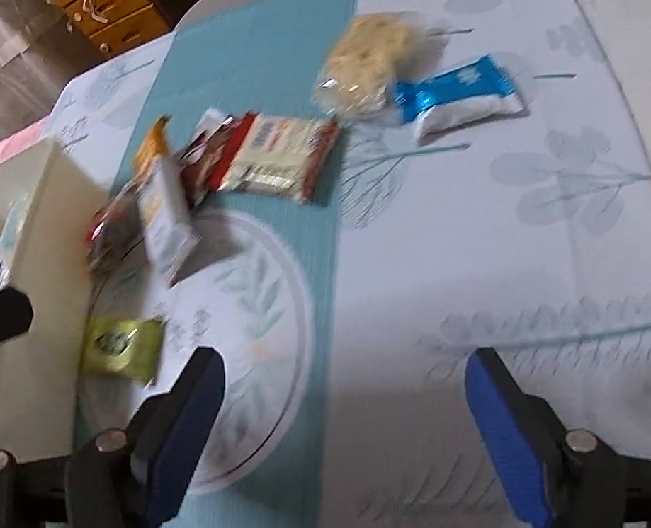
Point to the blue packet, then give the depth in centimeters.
(460, 100), 26 cm
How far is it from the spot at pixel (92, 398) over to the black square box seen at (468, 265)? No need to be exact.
No black square box visible.
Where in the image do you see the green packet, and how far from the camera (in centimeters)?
(120, 344), 28 cm
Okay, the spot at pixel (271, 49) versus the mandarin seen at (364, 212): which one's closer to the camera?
Not in view.
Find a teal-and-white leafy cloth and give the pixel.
(521, 248)
